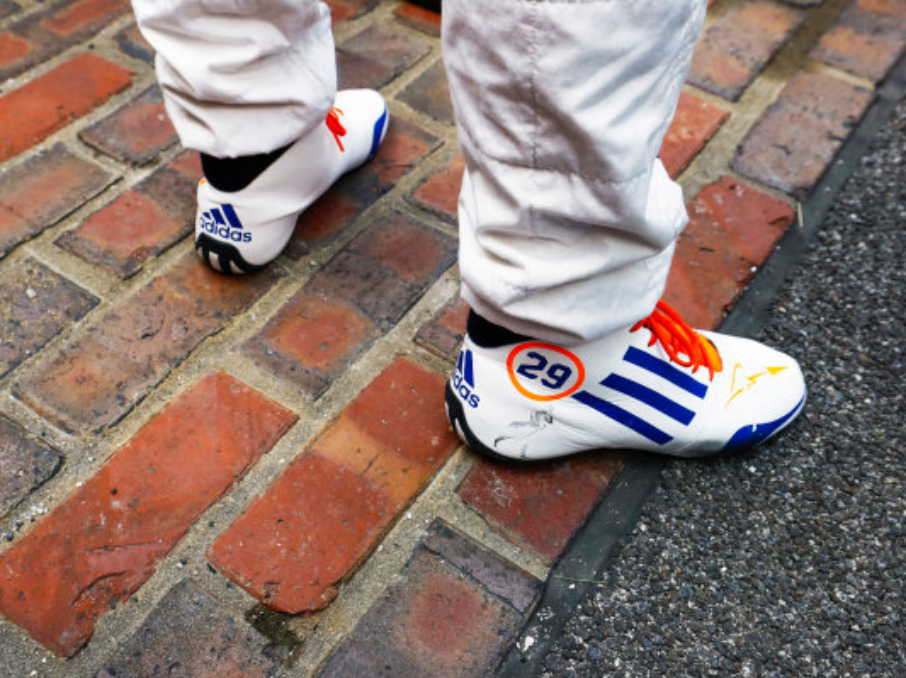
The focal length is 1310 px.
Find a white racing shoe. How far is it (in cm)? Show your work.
Pixel: (622, 395)
Edges: (446, 401), (803, 384)
Apparent size = sqrt((803 - 446)**2 + (401 - 384)**2) = 357 px
Actual size ~ 24.6 cm
Distance from the camera = focal length * actual size / apparent size = 1310 * 24.6 / 357 = 90.3 cm
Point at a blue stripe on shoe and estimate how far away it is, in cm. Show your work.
Pixel: (622, 417)
Edges: (577, 393), (668, 440)
Apparent size = sqrt((668 - 577)**2 + (440 - 393)**2) = 102 px
Actual size ~ 7.1 cm
Distance from the camera = focal length * actual size / apparent size = 1310 * 7.1 / 102 = 91.2 cm
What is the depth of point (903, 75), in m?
1.216
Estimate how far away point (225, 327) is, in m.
1.004
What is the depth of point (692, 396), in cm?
90.0
